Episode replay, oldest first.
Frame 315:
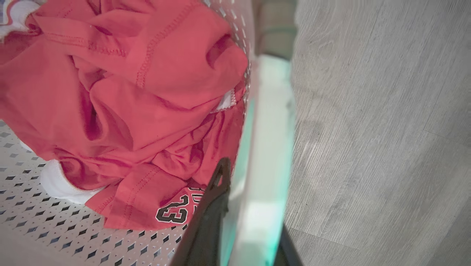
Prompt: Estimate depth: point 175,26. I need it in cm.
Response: 12.6 cm.

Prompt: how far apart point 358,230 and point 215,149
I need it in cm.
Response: 44.3 cm.

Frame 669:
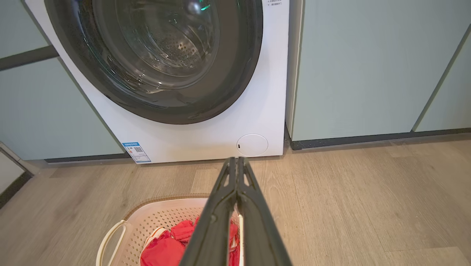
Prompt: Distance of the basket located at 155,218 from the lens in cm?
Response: 47.7 cm.

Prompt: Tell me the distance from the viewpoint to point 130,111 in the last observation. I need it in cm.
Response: 54.6 cm.

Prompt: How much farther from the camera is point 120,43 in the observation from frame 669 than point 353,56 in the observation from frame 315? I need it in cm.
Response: 10.2 cm.

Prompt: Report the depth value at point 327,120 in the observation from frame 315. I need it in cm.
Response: 38.9 cm.

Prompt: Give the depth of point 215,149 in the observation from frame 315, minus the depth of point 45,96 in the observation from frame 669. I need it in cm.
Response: -37.7 cm.

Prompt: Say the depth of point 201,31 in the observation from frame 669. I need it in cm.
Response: 43.9 cm.

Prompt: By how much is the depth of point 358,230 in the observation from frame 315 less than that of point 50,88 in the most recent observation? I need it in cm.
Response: 13.3 cm.

